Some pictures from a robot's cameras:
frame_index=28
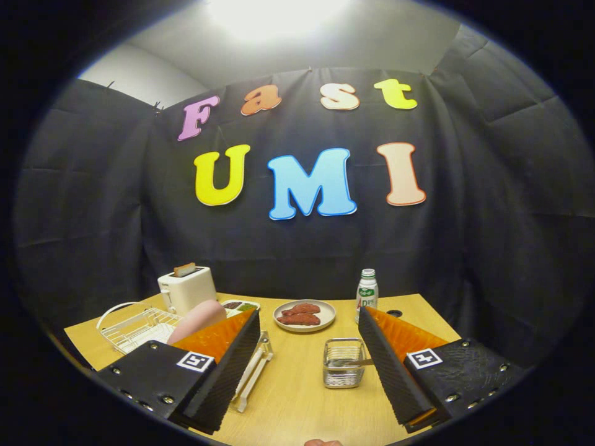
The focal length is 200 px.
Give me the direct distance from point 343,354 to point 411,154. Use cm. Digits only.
81.2
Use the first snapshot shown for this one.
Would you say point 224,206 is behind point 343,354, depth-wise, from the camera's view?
Yes.
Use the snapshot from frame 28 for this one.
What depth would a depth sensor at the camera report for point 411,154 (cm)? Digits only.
68.6
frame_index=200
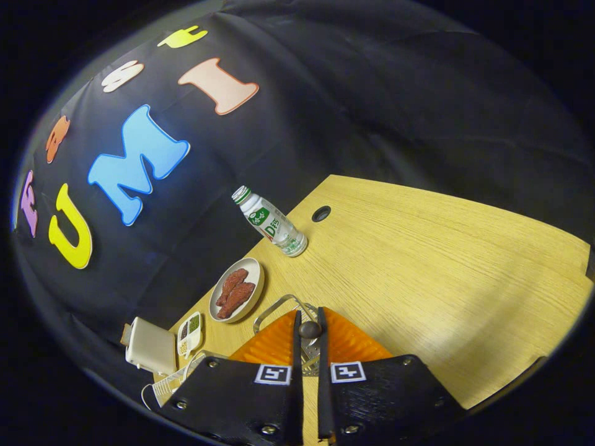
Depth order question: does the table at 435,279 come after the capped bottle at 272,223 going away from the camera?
No.
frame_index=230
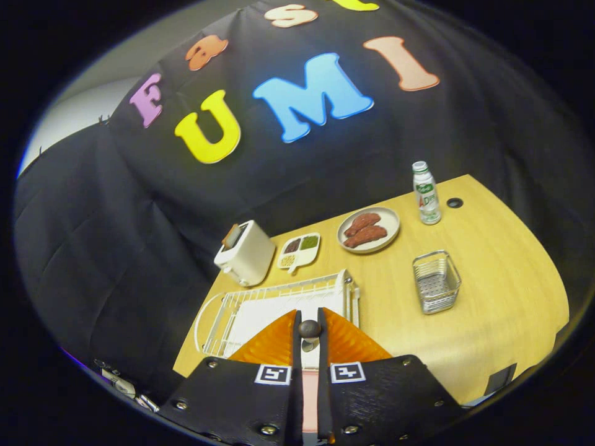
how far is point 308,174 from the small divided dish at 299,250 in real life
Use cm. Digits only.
32.4
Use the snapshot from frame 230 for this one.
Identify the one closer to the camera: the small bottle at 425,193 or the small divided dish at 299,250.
small bottle
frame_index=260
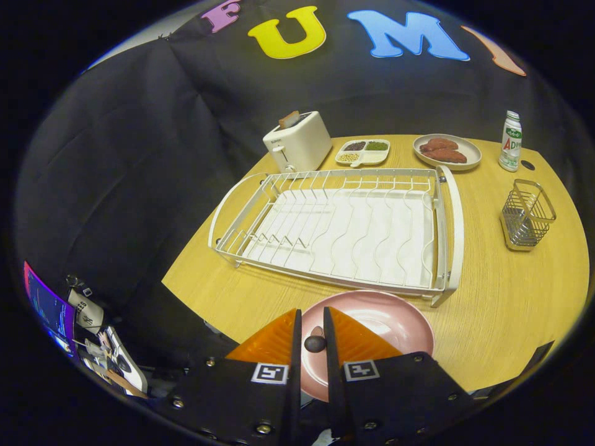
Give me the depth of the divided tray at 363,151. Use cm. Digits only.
55.6
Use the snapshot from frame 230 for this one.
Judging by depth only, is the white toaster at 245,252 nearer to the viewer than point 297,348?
No.
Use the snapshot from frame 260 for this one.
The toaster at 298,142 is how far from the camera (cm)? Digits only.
50.1
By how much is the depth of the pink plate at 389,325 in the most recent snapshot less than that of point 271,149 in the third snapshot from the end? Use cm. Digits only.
37.6
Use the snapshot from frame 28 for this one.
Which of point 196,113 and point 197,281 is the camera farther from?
point 196,113
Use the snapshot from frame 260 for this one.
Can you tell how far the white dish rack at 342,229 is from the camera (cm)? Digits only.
37.6
